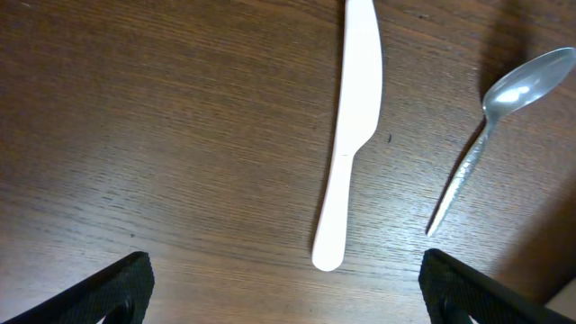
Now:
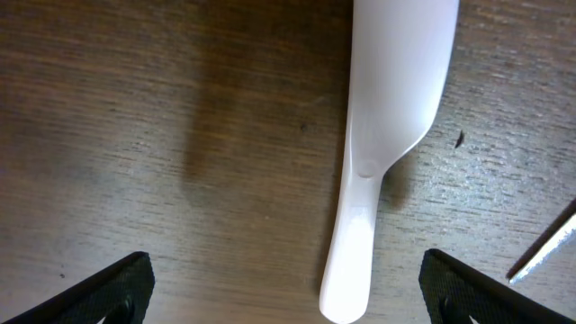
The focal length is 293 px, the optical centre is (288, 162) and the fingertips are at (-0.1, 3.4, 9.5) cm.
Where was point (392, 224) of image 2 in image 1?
[358, 191]
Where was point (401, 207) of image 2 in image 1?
[362, 179]
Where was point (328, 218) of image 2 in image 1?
[322, 186]
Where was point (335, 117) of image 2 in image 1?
[330, 123]
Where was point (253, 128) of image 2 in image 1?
[289, 127]
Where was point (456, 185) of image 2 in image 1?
[390, 166]
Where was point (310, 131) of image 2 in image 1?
[318, 131]
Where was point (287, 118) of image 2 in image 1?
[306, 123]
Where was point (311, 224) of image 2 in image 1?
[312, 191]
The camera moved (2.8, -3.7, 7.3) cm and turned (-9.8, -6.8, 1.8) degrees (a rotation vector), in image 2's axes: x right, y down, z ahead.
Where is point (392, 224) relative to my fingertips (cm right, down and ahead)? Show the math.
Match in image 1: (358, 191)
Lens distortion: small
With the camera's turn undone = (358, 191) rotated by (9.8, 6.8, -1.8) degrees = (396, 138)
Shift in y = 138 - 224 = -86 px
Pixels from centre = 138 - 162 = -24 px
Depth = (focal length × move down - pixels from centre × move ahead) / shift = (293 × (-3.7) - (-24) × 7.3) / (-86) = (-1084.1 - (-175.2)) / (-86) = -908.9 / (-86) = 10.6 cm
Right of the camera = (x - centre x) × depth / focal length = (392 - 288) × 10.6 / 293 = 3.8 cm
Down from the camera = (y - centre y) × depth / focal length = (224 - 162) × 10.6 / 293 = 2.2 cm
From the fingertips = (right, down, depth) - fingertips = (3.8, 2.2, 10.6) - (-0.1, 3.4, 9.5) = (3.9, -1.2, 1.1) cm
Would the fingertips close on that exact spot? maybe
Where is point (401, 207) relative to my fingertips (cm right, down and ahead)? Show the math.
Match in image 1: (362, 179)
Lens distortion: small
With the camera's turn undone = (362, 179) rotated by (9.8, 6.8, -1.8) degrees = (401, 125)
Shift in y = 125 - 207 = -82 px
Pixels from centre = 125 - 162 = -37 px
Depth = (focal length × move down - pixels from centre × move ahead) / shift = (293 × (-3.7) - (-37) × 7.3) / (-82) = (-1084.1 - (-270.1)) / (-82) = -814 / (-82) = 9.9 cm
Right of the camera = (x - centre x) × depth / focal length = (401 - 288) × 9.9 / 293 = 3.8 cm
Down from the camera = (y - centre y) × depth / focal length = (207 - 162) × 9.9 / 293 = 1.5 cm
From the fingertips = (right, down, depth) - fingertips = (3.8, 1.5, 9.9) - (-0.1, 3.4, 9.5) = (3.9, -1.9, 0.4) cm
Would the fingertips close on that exact spot? maybe
